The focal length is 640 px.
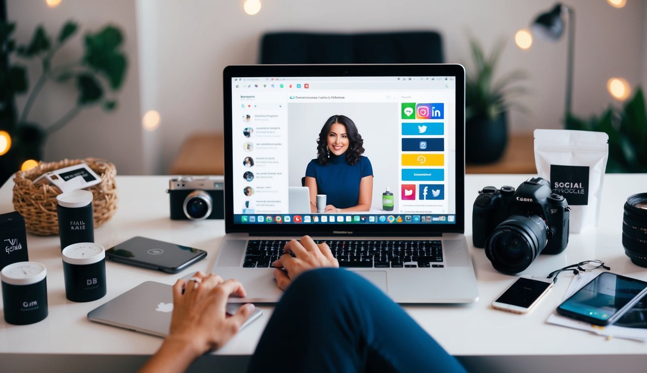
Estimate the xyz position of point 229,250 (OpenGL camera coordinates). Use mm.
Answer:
(-177, -120, -1199)

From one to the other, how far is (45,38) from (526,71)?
2335mm

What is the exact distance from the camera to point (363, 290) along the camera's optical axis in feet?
2.93

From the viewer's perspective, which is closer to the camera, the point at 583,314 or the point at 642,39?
the point at 583,314

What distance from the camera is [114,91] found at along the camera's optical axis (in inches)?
121

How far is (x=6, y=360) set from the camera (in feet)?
3.02

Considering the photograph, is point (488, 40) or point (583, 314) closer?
point (583, 314)

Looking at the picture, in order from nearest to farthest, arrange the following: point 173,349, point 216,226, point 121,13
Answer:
point 173,349
point 216,226
point 121,13

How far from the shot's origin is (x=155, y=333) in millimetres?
957

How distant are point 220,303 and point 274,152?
37 cm

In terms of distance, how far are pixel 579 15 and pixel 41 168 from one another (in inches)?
107

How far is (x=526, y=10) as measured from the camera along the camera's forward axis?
3186mm

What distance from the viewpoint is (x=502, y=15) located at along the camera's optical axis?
3188 mm

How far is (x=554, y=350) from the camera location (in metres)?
0.91

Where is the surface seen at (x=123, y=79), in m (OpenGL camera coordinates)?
(-0.95, 0.51, -3.06)

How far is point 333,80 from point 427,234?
13.7 inches

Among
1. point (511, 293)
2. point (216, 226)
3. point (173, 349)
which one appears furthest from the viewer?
point (216, 226)

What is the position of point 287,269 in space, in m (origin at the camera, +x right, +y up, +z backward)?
(-0.06, -0.14, -1.09)

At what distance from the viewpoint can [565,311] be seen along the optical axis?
99cm

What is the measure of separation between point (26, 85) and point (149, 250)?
2087 mm

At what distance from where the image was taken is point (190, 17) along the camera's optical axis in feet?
10.5

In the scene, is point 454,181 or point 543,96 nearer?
point 454,181

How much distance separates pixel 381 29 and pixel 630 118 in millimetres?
1227
